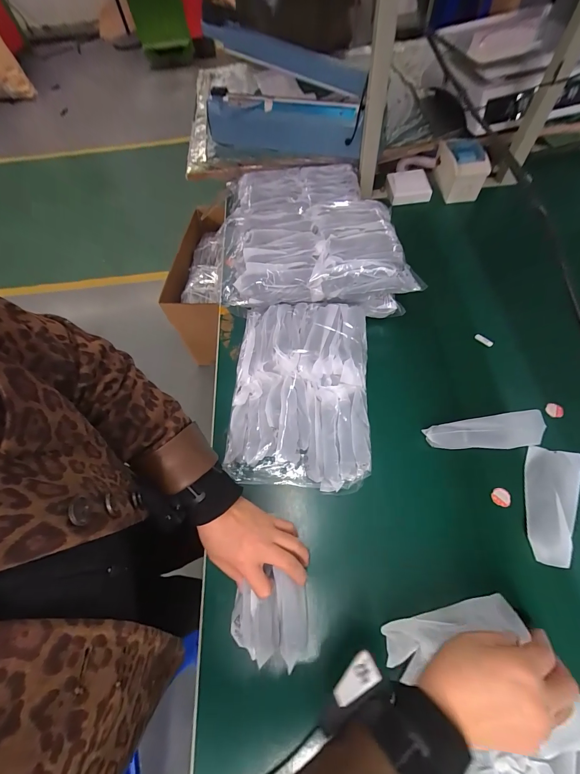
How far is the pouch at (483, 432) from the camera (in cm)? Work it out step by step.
Endpoints: (427, 442), (545, 424)
Actual size ≈ 17.3 cm
Size in pixels = √((545 - 427)² + (442 - 424)²) = 119 px
Focal length ≈ 320 px
Distance = focal length × actual size / size in pixels = 320 × 17.3 / 119 = 46.5 cm
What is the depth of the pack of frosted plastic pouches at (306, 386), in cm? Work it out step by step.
Endpoints: (301, 303), (301, 486)
Actual size ≈ 28.9 cm
Size in pixels = 486 - 303 = 183 px
Distance = focal length × actual size / size in pixels = 320 × 28.9 / 183 = 50.5 cm
